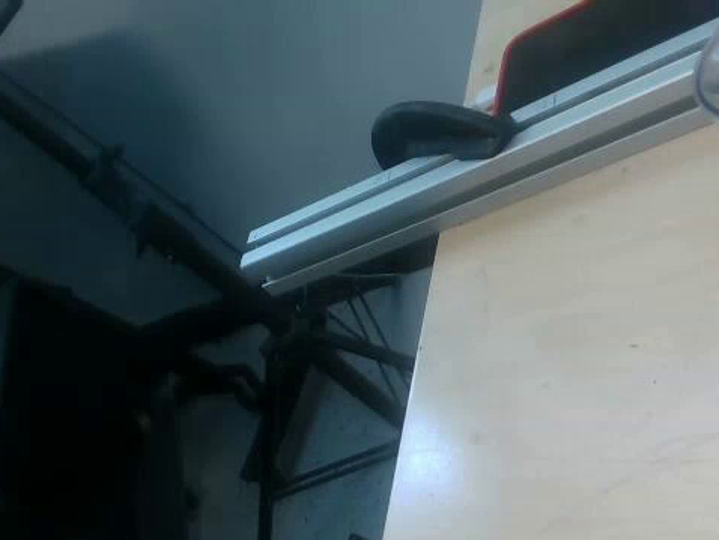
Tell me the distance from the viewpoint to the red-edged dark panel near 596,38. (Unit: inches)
18.2 in
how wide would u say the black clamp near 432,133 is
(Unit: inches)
1.0 in
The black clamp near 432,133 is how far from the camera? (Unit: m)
0.453 m
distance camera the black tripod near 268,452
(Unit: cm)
170.4 cm
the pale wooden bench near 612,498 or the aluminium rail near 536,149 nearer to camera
The pale wooden bench
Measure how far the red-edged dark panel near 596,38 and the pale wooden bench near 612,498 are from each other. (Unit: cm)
25.3 cm
